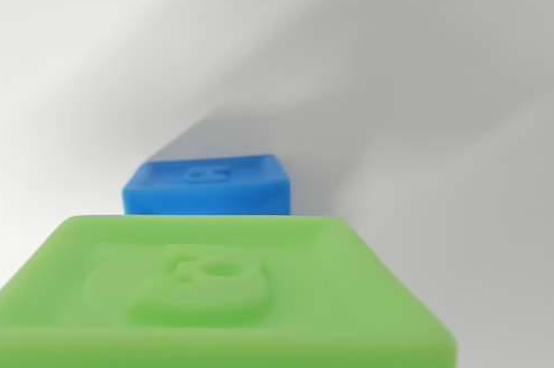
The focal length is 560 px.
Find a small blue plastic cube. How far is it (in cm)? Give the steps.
Position in the image: (249, 183)
Endpoints: (127, 184), (289, 184)
Size in the image = 289 - 127 = 162 px
Actual size ~ 5.3 cm
Depth = focal length * actual size / size in the image = 560 * 5.3 / 162 = 18.3 cm
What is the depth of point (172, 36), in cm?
21.1
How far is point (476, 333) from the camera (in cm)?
24.6
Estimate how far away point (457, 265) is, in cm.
23.7
